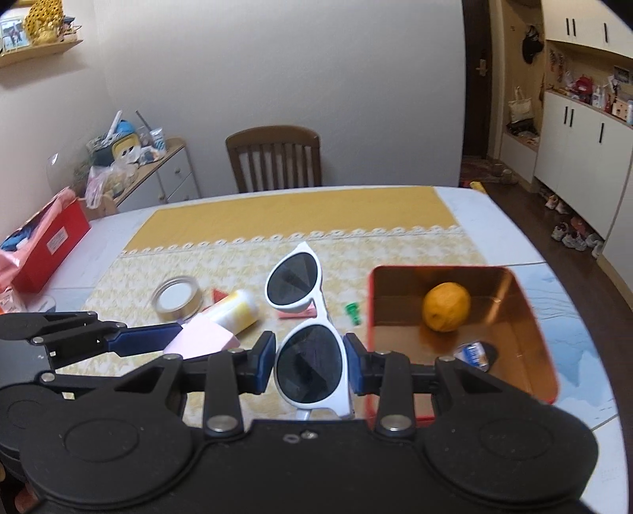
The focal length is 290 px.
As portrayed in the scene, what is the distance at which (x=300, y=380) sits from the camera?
0.126 meters

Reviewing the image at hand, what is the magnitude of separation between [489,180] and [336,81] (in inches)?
75.85

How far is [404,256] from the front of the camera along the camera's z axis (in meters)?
0.435

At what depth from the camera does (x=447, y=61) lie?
91.8 cm

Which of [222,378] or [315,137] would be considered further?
[315,137]

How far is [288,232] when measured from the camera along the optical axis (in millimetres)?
515

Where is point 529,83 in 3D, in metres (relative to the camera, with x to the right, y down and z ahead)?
(2.114, -1.805, 1.805)

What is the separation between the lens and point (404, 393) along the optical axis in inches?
2.71

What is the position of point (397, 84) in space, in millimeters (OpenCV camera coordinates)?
(362, -777, 1015)

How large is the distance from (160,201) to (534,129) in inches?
123.89

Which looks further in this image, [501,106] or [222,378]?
[501,106]

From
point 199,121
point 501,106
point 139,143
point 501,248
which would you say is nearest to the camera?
point 501,248

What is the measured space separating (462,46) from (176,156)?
4.396 ft

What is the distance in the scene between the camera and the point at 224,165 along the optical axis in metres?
1.275

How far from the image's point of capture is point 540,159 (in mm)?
1800

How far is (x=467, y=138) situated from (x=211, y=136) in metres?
2.595

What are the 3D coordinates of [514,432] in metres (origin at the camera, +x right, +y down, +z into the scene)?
(0.044, 0.035, 0.045)

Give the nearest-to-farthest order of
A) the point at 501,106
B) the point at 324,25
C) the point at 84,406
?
the point at 84,406, the point at 324,25, the point at 501,106

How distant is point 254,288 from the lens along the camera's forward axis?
1.372ft

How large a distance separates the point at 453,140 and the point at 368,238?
103.9 cm

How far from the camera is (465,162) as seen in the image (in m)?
2.515

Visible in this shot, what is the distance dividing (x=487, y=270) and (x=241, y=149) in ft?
3.835

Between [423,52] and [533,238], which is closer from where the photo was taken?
[423,52]
